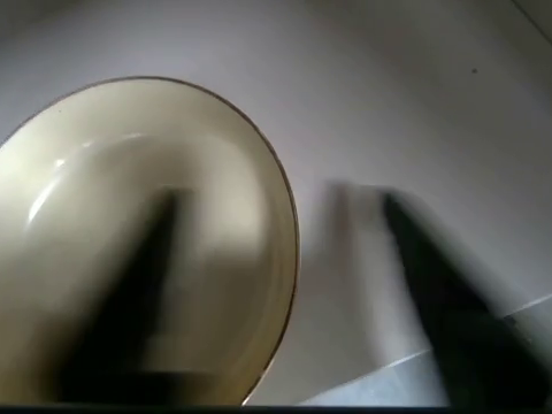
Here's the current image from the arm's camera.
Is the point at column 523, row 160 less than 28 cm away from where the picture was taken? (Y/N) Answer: Y
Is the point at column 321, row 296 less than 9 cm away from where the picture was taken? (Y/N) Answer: N
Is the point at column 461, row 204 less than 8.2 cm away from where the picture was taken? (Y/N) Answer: N
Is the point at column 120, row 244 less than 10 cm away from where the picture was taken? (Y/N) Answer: N
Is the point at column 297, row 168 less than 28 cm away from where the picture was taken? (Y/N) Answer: Y
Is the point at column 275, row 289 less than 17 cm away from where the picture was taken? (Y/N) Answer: Y
